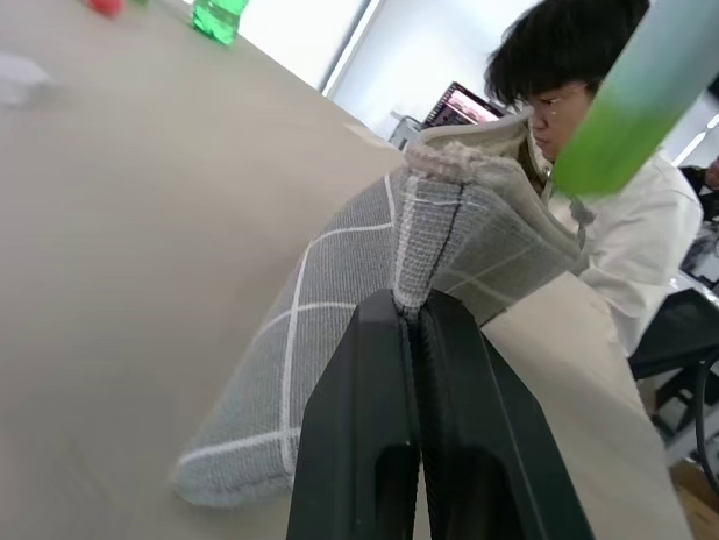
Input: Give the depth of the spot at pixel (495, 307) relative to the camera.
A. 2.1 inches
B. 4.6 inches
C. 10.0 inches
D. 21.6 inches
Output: B
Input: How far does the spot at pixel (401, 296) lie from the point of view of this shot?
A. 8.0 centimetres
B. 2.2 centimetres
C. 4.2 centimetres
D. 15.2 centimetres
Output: A
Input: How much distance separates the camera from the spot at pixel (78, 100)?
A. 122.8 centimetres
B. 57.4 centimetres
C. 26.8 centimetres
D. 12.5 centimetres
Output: C
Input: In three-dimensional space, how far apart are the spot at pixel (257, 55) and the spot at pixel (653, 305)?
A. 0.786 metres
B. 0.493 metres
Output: A
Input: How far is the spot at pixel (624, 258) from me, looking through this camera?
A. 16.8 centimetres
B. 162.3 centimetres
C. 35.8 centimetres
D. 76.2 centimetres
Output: D
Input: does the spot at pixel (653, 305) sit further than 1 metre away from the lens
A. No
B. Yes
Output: A
